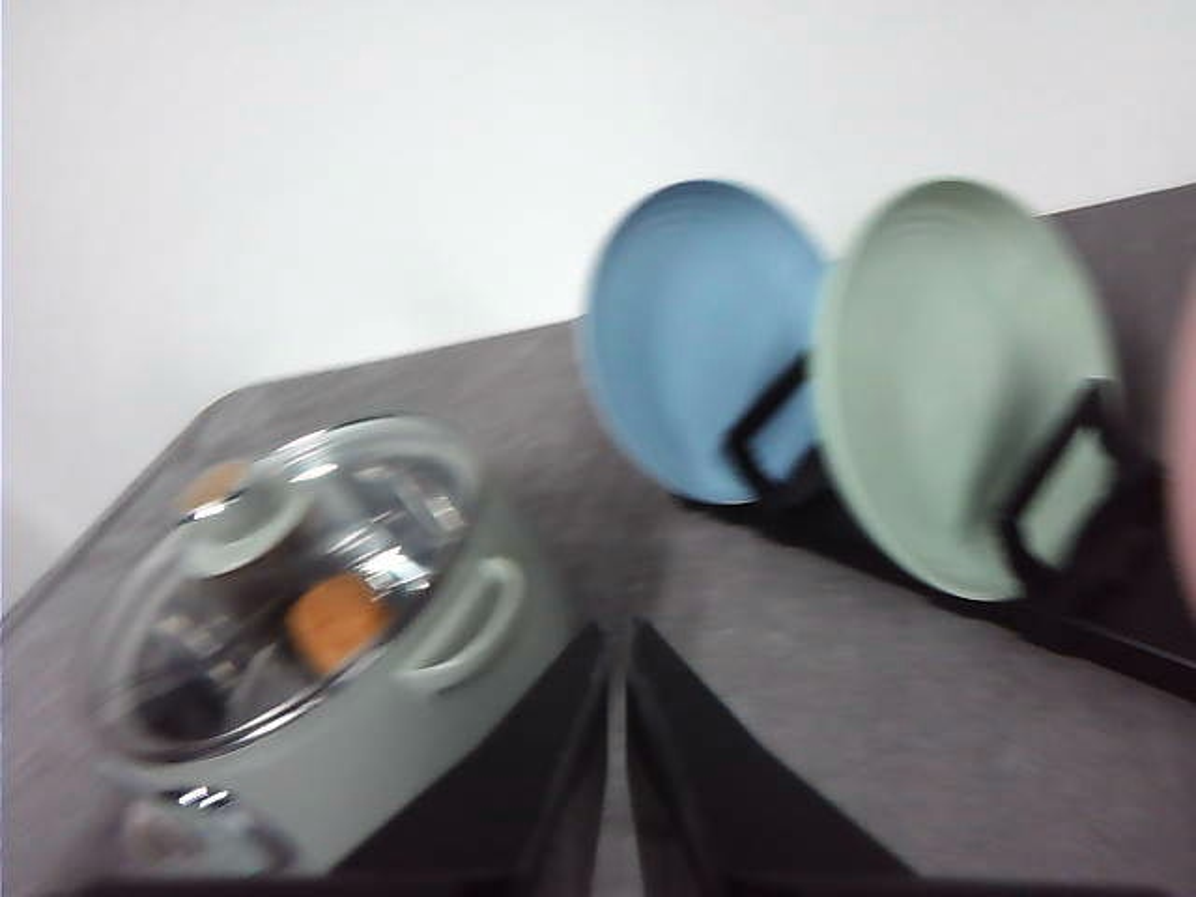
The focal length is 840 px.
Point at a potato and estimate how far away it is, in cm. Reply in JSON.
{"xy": [339, 623], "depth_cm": 46.1}
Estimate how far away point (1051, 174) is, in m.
0.653
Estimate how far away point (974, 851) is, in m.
0.344
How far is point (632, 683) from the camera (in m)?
0.106
